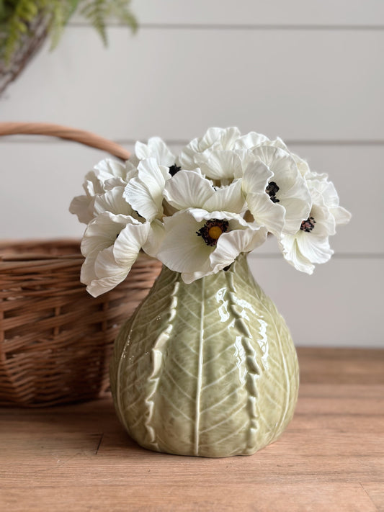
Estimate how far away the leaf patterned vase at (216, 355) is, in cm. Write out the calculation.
Edge pixels: (242, 254), (242, 455)
Real size ~ 20.3 cm
Size in the image = 455 - 254 = 201 px
Focal length ~ 520 px
Depth = focal length * real size / size in the image = 520 * 20.3 / 201 = 52.5 cm
